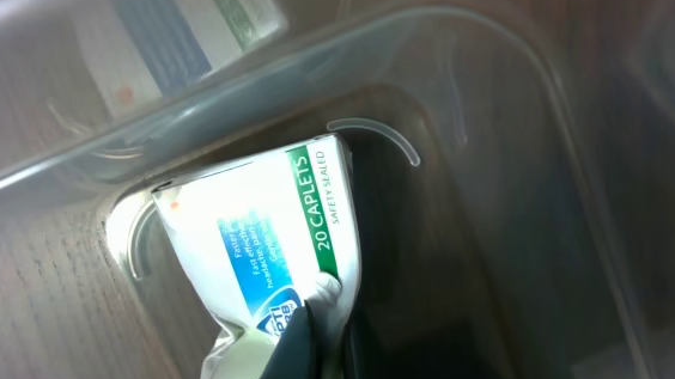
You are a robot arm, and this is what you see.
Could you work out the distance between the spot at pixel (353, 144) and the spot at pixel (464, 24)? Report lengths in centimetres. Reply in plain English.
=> Approximately 5 centimetres.
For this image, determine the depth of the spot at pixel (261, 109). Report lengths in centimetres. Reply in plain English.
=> I'd say 12 centimetres.
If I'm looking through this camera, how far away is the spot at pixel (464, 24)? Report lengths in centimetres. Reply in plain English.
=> I'd say 12 centimetres.
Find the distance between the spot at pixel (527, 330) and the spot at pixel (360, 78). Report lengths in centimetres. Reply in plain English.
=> Straight line: 10 centimetres.
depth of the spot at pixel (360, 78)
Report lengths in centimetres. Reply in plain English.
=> The depth is 12 centimetres.
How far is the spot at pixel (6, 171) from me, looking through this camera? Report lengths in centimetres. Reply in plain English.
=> Maybe 12 centimetres.
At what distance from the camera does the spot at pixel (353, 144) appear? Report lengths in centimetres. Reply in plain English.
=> It's roughly 12 centimetres from the lens.
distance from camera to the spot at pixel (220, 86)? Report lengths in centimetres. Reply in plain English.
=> Approximately 12 centimetres.
